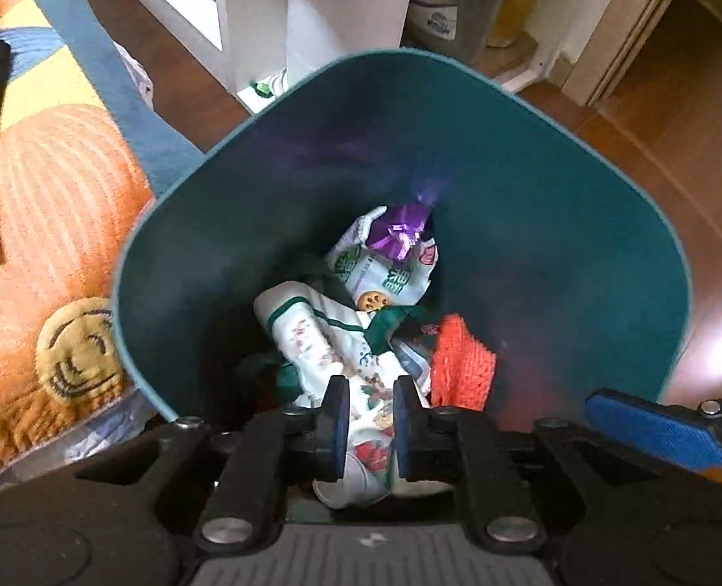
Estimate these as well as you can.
What depth does the camera see the white crumpled snack wrapper at pixel (386, 278) at?
Answer:
36.3 cm
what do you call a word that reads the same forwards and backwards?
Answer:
it's called a palindrome, like "level".
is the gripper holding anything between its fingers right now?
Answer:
no, it looks empty
Which lies at a shorter distance from the camera: the spot at (707, 293) or the teal plastic bin at pixel (506, 164)?
Answer:
The teal plastic bin at pixel (506, 164)
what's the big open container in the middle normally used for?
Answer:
holding trash
Work out how far the teal plastic bin at pixel (506, 164) is from the white crumpled snack wrapper at pixel (386, 278).
Answer:
12.9 cm
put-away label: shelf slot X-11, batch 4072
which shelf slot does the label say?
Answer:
X-11
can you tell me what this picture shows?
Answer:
a gripper is reaching over an open dark teal bin with crumpled wrappers and a red textured piece inside, next to a colorful orange fabric with a smiley face on a wooden floor.
